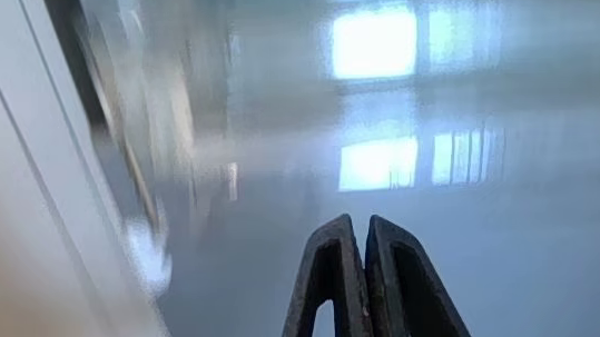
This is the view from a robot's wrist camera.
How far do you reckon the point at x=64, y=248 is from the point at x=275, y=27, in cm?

35.1 cm.

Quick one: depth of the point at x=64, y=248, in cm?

80.6 cm.

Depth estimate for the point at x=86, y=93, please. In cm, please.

68.1 cm.

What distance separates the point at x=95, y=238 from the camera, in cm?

79.8 cm.

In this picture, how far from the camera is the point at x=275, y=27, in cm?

67.4 cm.

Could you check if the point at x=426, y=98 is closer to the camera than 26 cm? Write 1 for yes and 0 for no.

0

